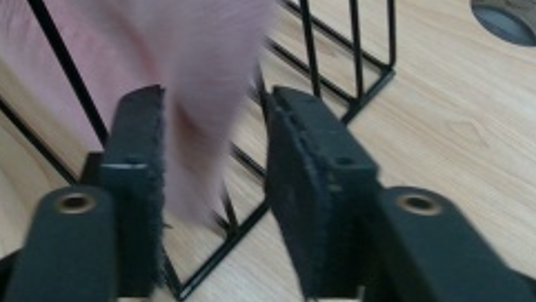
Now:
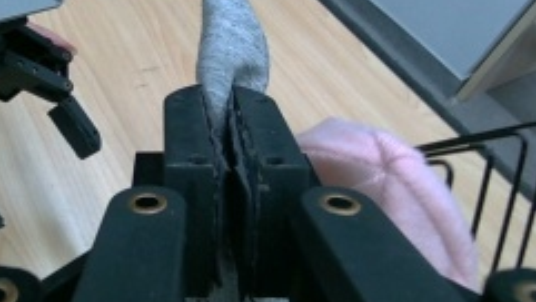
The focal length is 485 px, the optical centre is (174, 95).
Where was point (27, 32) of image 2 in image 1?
out of view
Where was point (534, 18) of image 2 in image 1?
out of view
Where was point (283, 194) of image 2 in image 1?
on the gripper
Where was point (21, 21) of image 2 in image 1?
out of view
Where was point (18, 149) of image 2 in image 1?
out of view
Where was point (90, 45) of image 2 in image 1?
out of view
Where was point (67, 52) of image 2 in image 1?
out of view
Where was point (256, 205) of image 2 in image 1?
on the gripper
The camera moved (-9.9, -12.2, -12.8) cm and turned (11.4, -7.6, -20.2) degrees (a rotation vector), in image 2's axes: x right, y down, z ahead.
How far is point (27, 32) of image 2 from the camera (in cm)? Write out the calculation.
In image 1: out of view, so can't triangulate
Depth by eye ~ 30.4 cm
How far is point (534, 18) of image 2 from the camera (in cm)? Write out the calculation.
In image 1: out of view, so can't triangulate
Depth by eye ~ 126.8 cm
